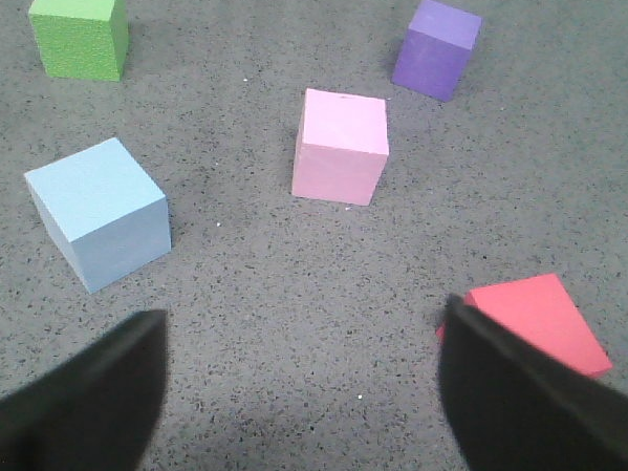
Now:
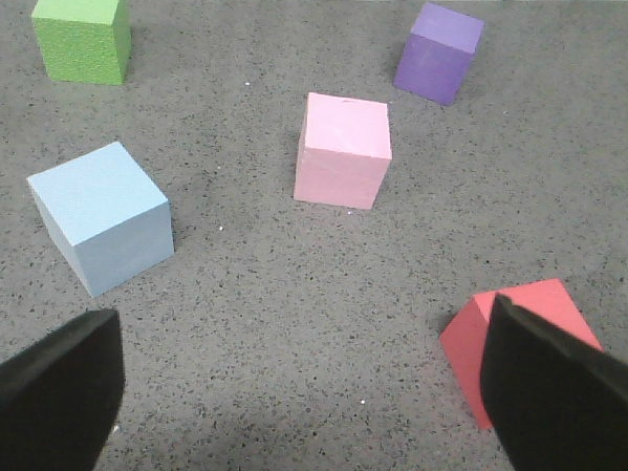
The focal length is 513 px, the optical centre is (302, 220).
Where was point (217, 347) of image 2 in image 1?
[215, 343]
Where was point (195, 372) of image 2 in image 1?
[193, 368]
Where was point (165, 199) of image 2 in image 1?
[162, 195]
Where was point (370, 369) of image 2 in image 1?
[367, 364]
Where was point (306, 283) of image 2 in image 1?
[304, 279]
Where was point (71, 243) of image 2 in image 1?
[69, 239]
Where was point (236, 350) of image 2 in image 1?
[234, 346]
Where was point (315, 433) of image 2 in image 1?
[312, 428]
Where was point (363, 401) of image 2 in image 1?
[360, 395]
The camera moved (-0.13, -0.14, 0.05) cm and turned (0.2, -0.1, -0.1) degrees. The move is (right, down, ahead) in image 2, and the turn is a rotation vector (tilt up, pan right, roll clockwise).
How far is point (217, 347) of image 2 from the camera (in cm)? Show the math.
Same point in image 1: (215, 343)
Lens distortion: small
Without the rotation = (215, 343) rotated by (-0.2, 0.1, 0.1) degrees = (216, 345)
Shift in y = 345 − 347 = -2 px, too small to triangulate
Estimated depth ≈ 32.3 cm
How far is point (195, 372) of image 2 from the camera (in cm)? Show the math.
Same point in image 1: (193, 368)
Lens distortion: small
Without the rotation = (193, 368) rotated by (-0.2, 0.1, 0.1) degrees = (194, 370)
Shift in y = 370 − 372 = -2 px, too small to triangulate
Estimated depth ≈ 31.2 cm
